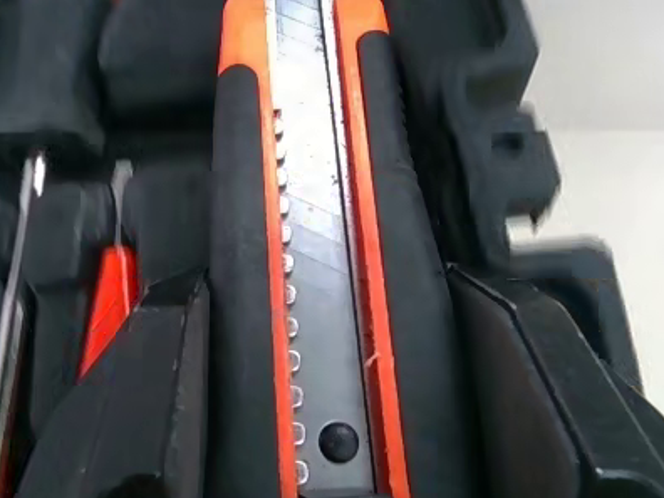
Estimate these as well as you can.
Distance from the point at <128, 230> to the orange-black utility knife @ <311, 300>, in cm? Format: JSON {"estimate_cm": 4.3}
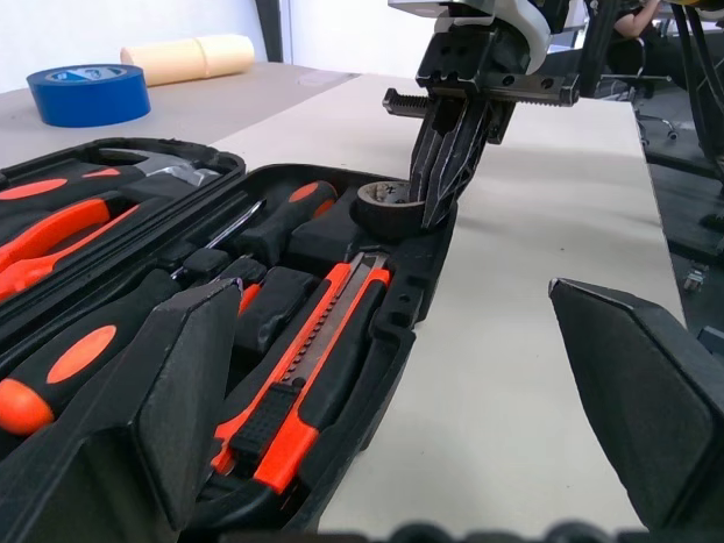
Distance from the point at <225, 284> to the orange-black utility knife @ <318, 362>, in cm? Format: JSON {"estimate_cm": 8.2}
